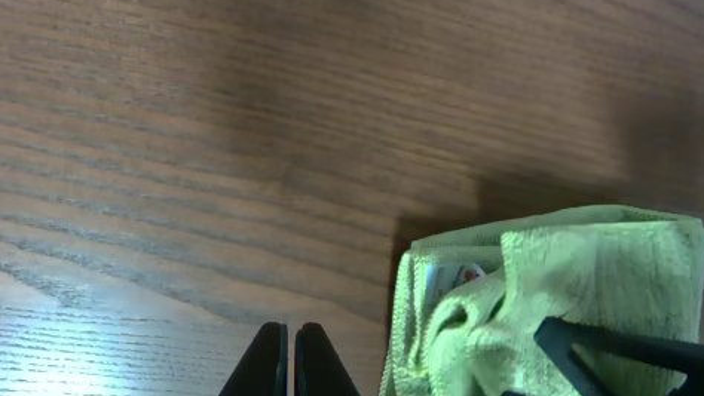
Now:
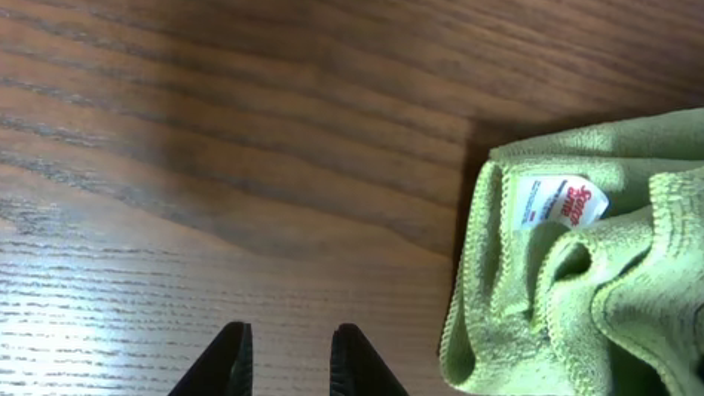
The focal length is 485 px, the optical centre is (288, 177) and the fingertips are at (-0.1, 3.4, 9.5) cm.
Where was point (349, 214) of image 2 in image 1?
[305, 291]
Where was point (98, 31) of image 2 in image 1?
[123, 164]
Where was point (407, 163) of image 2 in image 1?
[350, 253]
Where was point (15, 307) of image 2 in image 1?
[55, 361]
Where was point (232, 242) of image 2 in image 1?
[216, 313]
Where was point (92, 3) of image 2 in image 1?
[120, 145]
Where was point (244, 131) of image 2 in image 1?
[226, 230]
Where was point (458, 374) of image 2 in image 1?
out of view
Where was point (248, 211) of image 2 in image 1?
[228, 290]
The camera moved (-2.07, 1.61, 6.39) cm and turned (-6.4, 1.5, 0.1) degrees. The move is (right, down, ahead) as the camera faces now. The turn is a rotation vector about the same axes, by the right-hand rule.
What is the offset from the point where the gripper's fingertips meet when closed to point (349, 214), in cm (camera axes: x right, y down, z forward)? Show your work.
Same point in image 1: (305, 291)
Lens distortion: small
With the camera's turn undone = (305, 291) rotated by (6.4, -1.5, -0.1) degrees = (292, 235)
Disparity in x = 292 − 349 = -57 px
Pixels from centre = 292 − 288 = 4 px
Depth = (focal length × move right − pixels from centre × move ahead) / disparity = (485 × (-2.07) − 4 × 6.39) / (-57) = (-1003.95 − 25.56) / (-57) = -1029.51 / (-57) = 18.1 cm
Right of the camera = (x − centre x) × depth / focal length = (349 − 288) × 18.1 / 485 = 2.3 cm
Down from the camera = (y − centre y) × depth / focal length = (214 − 177) × 18.1 / 485 = 1.4 cm
Offset = (right, down, depth) − fingertips = (2.3, 1.4, 18.1) − (-0.1, 3.4, 9.5) = (2.4, -2.0, 8.6) cm
Between the fingers? no
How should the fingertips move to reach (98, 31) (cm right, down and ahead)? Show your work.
Same point in image 1: (123, 164)
Lens distortion: small
With the camera's turn undone = (123, 164) rotated by (6.4, -1.5, -0.1) degrees = (107, 109)
Disparity in y = 109 − 31 = 78 px
Pixels from centre = 109 − 177 = -68 px
Depth = (focal length × move down − pixels from centre × move ahead) / disparity = (485 × 1.61 − (-68) × 6.39) / 78 = (780.85 − (-434.52)) / 78 = 1215.37 / 78 = 15.6 cm
Right of the camera = (x − centre x) × depth / focal length = (98 − 288) × 15.6 / 485 = -6.1 cm
Down from the camera = (y − centre y) × depth / focal length = (31 − 177) × 15.6 / 485 = -4.7 cm
Offset = (right, down, depth) − fingertips = (-6.1, -4.7, 15.6) − (-0.1, 3.4, 9.5) = (-6.0, -8.1, 6.1) cm
Between the fingers? no
